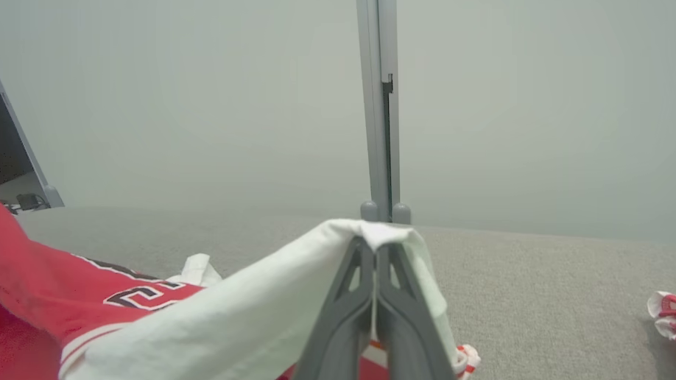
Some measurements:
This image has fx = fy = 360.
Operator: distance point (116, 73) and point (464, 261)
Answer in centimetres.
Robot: 88.6 centimetres
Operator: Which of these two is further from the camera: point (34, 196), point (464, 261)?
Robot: Point (34, 196)
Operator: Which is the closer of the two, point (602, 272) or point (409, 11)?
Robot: Point (602, 272)
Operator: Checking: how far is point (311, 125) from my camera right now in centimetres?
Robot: 77.3 centimetres
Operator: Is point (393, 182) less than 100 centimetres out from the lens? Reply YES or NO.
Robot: YES
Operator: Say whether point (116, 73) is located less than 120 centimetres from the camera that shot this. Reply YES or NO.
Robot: YES
